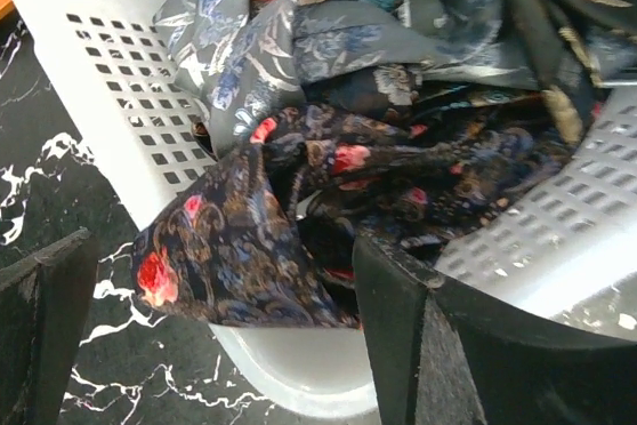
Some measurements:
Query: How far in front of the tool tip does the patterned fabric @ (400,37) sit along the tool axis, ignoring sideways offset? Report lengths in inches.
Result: around 3.3 inches
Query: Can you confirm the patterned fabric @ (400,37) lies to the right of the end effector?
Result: yes
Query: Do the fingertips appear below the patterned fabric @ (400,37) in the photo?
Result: yes
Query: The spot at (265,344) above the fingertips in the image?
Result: no
